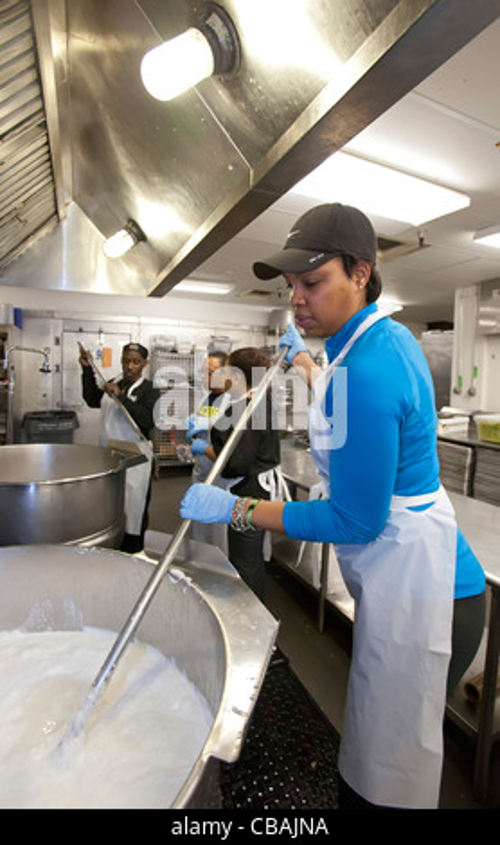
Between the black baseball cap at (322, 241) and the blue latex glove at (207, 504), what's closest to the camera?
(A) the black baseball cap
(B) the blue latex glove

A

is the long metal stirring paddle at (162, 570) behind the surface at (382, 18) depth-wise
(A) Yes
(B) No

A

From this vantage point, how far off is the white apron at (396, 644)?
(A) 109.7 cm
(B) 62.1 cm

A

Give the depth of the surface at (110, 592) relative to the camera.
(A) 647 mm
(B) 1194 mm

B

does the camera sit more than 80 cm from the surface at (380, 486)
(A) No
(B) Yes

B

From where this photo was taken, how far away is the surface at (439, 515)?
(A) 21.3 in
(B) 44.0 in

B

